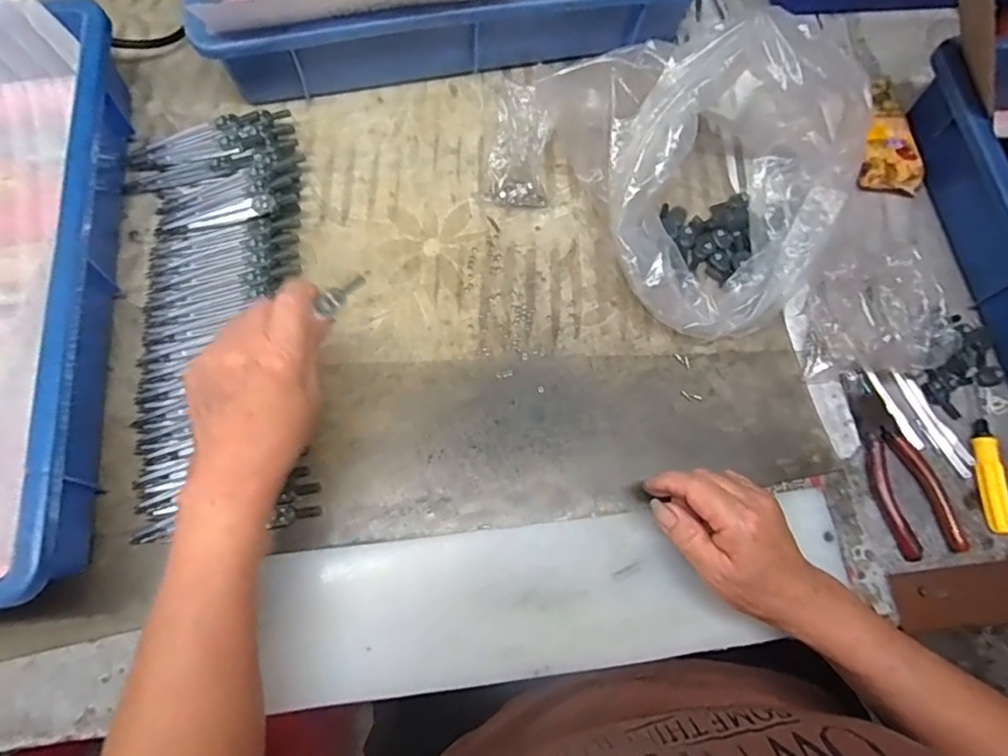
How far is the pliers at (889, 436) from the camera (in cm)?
43.4
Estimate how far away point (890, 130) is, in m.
0.508
